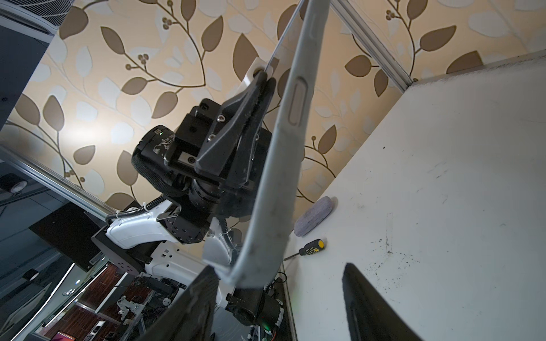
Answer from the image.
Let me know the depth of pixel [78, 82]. Depth: 60.4 cm.
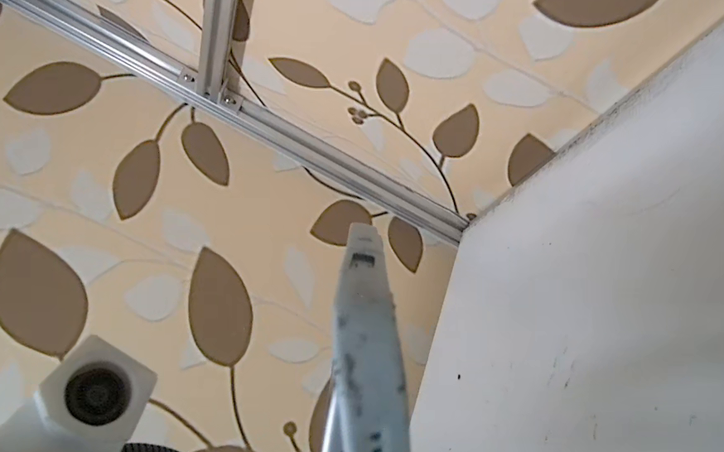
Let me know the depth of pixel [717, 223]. Depth: 35.1 cm.
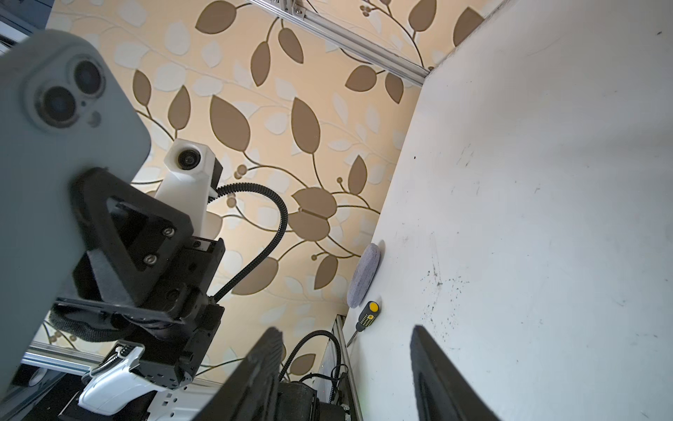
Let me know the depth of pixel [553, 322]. Depth: 18.1 cm.
